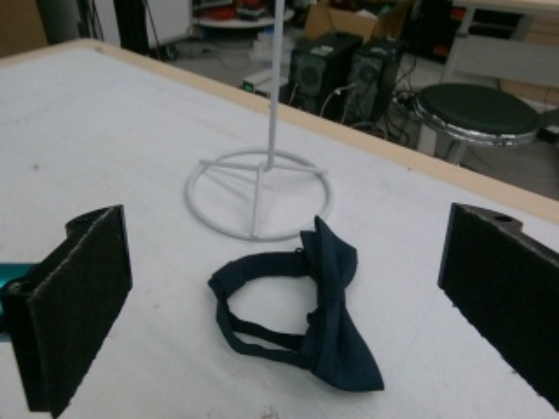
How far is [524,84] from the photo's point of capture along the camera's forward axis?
86.91 inches

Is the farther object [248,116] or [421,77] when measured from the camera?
[421,77]

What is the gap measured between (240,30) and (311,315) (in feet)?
10.527

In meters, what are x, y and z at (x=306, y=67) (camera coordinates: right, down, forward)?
(0.113, -0.616, 1.657)

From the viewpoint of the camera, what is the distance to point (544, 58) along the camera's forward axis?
157.6 cm

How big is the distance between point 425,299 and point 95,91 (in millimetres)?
479

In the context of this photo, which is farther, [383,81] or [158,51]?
[158,51]

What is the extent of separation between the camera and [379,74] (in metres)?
1.695

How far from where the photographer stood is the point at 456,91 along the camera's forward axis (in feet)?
3.833

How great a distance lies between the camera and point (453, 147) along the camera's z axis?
1229mm

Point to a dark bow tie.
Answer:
(311,309)

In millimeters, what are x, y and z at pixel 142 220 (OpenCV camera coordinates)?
(-117, 10, 315)

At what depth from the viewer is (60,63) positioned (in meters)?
0.577

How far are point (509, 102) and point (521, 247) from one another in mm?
1258

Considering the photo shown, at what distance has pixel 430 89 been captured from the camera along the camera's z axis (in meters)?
1.174

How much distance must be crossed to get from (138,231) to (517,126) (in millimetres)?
1043

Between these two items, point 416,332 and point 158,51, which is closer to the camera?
point 416,332

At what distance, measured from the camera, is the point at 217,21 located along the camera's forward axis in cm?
273.2
